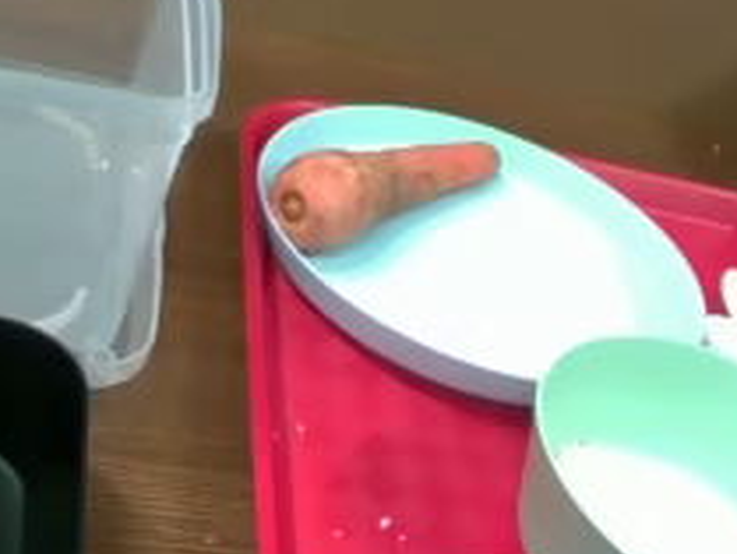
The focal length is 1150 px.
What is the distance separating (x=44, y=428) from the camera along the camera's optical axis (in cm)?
30.7

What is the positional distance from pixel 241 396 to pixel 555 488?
0.109 meters

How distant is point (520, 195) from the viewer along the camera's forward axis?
52.8cm

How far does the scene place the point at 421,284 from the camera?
0.448 metres

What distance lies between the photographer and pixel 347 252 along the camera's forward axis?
17.47 inches

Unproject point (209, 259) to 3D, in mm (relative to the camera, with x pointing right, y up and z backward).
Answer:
(-60, 7, -424)

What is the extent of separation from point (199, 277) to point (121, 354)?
0.060 m

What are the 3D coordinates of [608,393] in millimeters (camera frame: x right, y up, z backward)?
(76, -37, -383)

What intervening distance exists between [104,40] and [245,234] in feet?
0.356

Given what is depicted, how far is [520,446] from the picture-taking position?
393mm

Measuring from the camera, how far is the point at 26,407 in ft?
1.013

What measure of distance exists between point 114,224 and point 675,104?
1.468 feet

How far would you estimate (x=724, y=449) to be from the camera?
0.393m

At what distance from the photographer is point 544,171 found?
1.755 feet

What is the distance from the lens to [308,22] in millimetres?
622

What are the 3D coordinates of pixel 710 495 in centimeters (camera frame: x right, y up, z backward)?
(10.9, -6.9, -38.7)

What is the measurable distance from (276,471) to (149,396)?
46 mm

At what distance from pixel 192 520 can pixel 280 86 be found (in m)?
0.287
